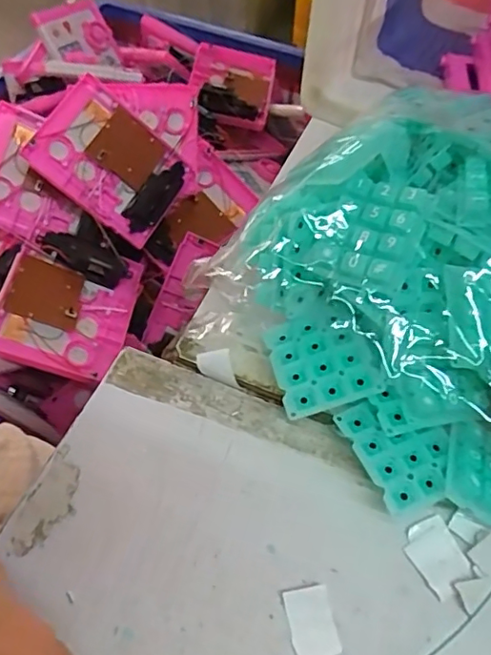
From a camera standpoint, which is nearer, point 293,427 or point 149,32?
point 293,427

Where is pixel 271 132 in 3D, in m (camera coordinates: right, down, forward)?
(0.044, -0.331, 0.957)

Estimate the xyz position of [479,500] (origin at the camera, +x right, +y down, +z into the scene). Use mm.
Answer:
(110, 81, 266)

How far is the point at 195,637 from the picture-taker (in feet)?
0.828

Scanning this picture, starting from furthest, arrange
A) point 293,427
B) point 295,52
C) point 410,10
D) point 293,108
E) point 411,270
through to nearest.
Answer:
1. point 295,52
2. point 293,108
3. point 410,10
4. point 293,427
5. point 411,270

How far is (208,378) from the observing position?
1.084 ft

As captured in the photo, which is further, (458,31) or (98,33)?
(98,33)

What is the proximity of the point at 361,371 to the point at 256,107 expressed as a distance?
2.372 feet

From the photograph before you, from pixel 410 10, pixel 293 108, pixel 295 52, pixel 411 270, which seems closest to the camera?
pixel 411 270

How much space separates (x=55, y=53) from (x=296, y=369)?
0.907 metres

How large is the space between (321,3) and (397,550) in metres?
0.387

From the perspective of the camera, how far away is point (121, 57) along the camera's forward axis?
1.035 metres

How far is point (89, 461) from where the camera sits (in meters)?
0.300

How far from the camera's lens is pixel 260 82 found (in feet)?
3.125

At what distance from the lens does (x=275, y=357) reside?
304 mm

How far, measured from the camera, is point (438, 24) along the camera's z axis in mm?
529

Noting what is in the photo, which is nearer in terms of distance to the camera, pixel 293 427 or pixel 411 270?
pixel 411 270

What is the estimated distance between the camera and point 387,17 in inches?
18.08

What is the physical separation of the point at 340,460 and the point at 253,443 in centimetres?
4.7

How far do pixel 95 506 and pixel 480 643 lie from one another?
190 mm

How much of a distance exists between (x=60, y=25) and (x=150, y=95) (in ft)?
1.384

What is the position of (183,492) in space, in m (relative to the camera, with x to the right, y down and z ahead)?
(-0.032, 0.084, 0.290)

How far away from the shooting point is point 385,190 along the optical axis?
11.34 inches
